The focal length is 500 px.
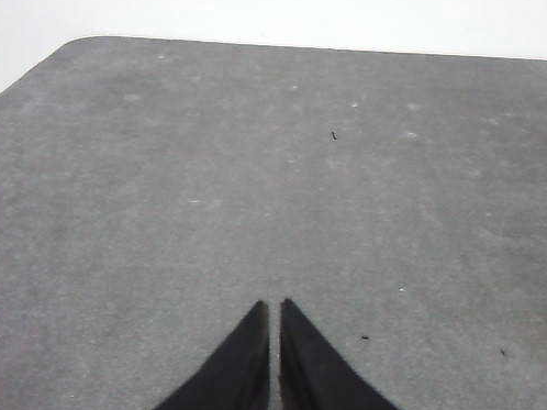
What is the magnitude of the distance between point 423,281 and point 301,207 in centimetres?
10.4

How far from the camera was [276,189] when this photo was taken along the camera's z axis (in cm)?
38.7

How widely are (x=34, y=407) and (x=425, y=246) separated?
0.799 feet

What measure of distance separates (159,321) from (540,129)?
1.402 feet

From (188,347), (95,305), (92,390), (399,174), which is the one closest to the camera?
(92,390)

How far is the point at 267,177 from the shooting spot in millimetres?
401

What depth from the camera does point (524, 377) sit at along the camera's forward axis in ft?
0.824

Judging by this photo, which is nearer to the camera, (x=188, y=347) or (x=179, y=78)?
(x=188, y=347)

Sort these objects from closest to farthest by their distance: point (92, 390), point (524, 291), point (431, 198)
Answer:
1. point (92, 390)
2. point (524, 291)
3. point (431, 198)

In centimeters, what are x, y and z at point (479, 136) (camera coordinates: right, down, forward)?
(19.9, -6.6, 48.1)

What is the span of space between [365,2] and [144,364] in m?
0.568

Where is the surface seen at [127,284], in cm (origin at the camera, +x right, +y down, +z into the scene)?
(-8.5, 4.6, 29.4)

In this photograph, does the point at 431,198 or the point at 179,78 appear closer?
the point at 431,198

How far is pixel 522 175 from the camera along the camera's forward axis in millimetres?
423

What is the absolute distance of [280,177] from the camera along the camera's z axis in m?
0.402

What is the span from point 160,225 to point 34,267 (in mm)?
81

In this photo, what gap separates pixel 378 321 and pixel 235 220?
124 millimetres

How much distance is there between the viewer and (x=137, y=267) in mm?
306

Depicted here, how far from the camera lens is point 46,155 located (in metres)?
0.414

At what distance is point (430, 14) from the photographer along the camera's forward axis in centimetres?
66.6

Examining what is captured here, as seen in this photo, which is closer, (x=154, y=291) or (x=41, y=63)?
(x=154, y=291)

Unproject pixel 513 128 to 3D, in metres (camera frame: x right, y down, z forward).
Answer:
(0.242, -0.078, 0.503)

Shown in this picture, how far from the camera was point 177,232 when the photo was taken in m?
0.336
